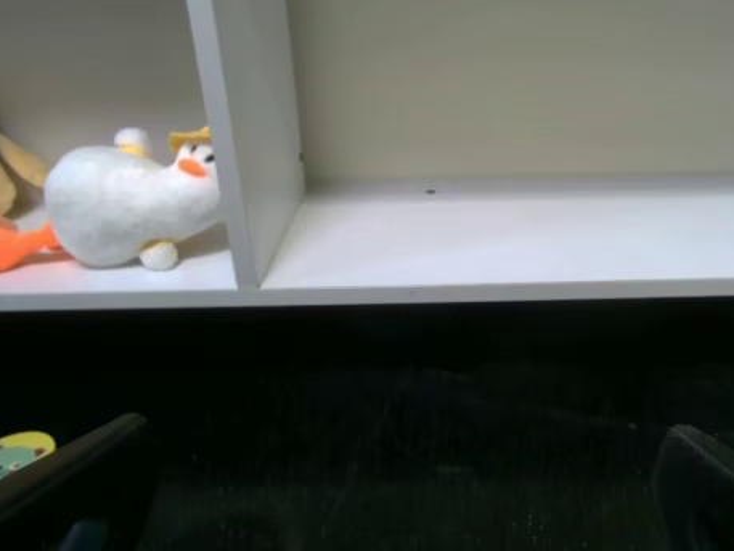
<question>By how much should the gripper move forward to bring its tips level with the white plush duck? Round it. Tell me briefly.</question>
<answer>About 22 centimetres, forward only.</answer>
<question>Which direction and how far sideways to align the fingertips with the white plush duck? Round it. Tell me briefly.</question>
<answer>Roughly 17 centimetres left.</answer>
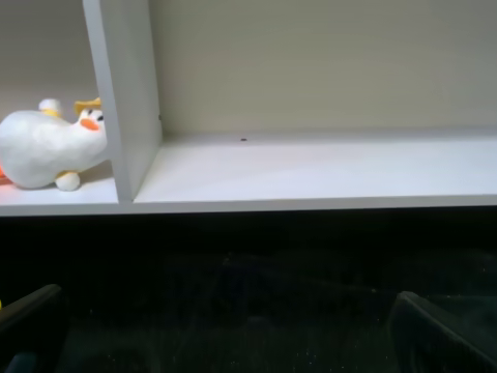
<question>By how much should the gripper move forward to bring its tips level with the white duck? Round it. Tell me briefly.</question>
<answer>About 22 centimetres, forward only.</answer>
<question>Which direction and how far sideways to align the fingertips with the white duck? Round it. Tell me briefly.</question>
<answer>Roughly 18 centimetres left.</answer>
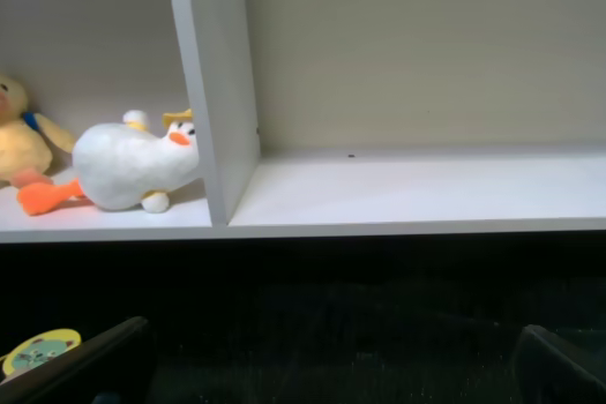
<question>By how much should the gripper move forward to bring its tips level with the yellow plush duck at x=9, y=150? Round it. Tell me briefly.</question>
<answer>About 28 centimetres, forward only.</answer>
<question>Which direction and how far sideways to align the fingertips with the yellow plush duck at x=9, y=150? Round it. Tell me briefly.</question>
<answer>Roughly 34 centimetres left.</answer>
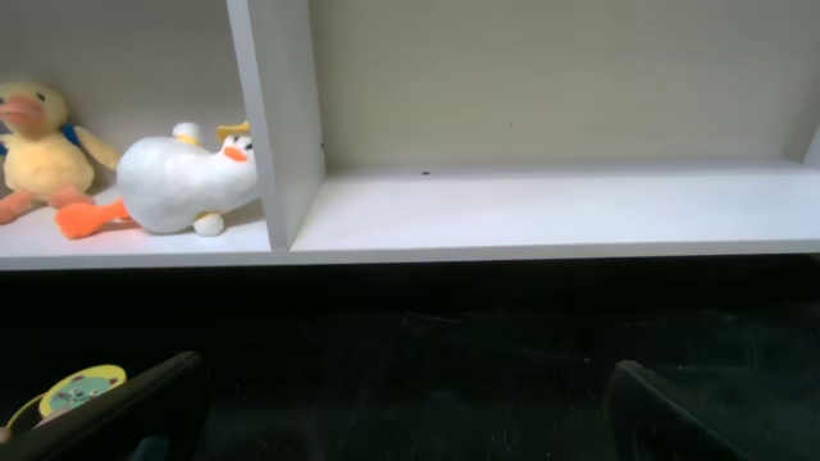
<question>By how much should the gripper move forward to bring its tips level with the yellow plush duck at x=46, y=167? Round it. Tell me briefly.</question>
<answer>About 28 centimetres, forward only.</answer>
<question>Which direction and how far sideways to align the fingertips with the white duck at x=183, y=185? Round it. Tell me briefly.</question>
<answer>Roughly 18 centimetres left.</answer>
